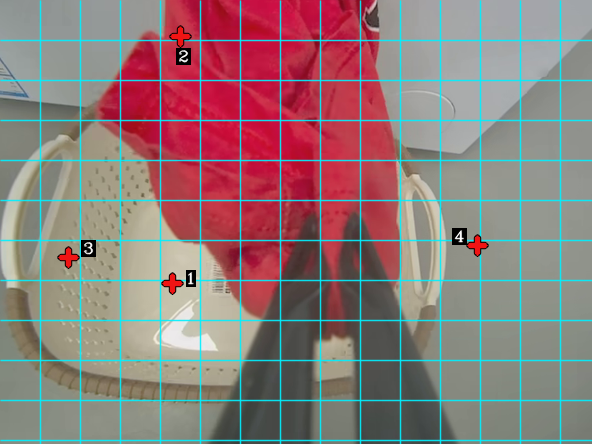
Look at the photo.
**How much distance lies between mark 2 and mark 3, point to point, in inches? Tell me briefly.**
Going straight from mark 2 to mark 3 covers 8.9 in.

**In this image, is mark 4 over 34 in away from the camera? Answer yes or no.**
No.

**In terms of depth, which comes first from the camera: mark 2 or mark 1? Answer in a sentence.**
Comparing how far mark 2 and mark 1 are from the camera, the nearer is mark 2.

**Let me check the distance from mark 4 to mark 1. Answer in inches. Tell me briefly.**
The estimated distance from mark 1 to mark 4 is 15.1 in.

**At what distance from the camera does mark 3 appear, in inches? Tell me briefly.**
Judging by eye, mark 3 is 13.1 in from the camera.

